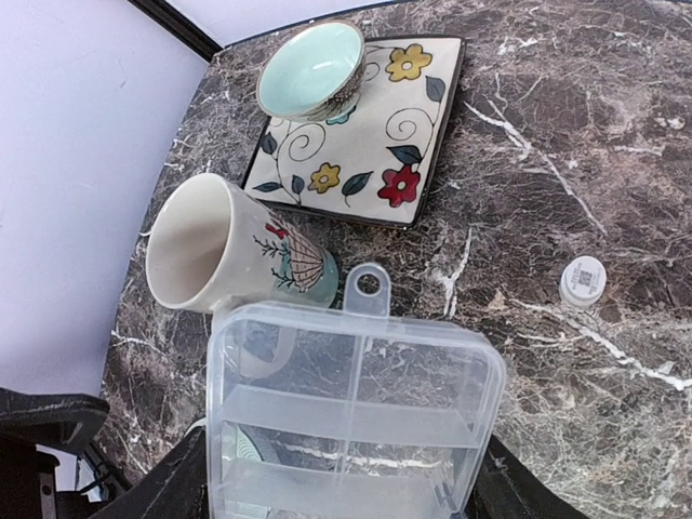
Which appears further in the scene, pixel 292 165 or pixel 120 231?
pixel 120 231

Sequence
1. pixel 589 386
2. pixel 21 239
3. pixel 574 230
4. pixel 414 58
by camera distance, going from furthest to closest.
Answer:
pixel 21 239 > pixel 414 58 > pixel 574 230 > pixel 589 386

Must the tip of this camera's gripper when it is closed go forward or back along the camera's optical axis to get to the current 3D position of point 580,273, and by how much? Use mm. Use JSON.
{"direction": "forward", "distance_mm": 89}

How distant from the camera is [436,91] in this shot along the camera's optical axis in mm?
303

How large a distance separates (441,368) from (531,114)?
0.931 feet

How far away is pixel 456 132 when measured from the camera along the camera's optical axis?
301 mm

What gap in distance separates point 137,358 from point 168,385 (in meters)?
0.083

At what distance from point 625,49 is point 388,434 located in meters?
0.381

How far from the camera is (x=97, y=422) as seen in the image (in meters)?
0.114

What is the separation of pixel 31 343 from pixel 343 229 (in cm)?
50.3

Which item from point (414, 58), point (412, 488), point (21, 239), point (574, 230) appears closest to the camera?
point (412, 488)

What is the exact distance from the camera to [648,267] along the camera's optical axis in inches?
7.75

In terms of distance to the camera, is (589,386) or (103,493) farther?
(103,493)

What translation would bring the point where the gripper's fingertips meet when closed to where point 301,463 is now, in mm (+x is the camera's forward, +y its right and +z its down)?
(-18, -8, -6)

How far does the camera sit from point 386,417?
0.075m

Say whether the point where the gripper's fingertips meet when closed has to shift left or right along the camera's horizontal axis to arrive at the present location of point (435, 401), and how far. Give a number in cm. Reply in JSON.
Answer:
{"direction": "right", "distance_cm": 2.2}

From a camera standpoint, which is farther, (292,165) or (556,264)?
(292,165)

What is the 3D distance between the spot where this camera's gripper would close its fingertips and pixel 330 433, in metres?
0.025

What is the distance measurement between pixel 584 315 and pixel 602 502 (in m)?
0.136

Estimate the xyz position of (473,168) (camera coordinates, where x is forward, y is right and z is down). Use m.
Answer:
(0.285, 0.113, -0.076)

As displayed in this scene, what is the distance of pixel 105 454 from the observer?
445mm

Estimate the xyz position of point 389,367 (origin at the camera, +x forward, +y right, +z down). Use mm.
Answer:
(74, 11, 22)

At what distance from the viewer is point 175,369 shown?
40.1cm

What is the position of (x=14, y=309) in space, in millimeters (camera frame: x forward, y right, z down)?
(399, -471, 72)

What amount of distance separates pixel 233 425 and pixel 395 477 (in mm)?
39

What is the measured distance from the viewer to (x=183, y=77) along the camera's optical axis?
58.7 centimetres

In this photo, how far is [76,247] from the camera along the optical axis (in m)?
0.477
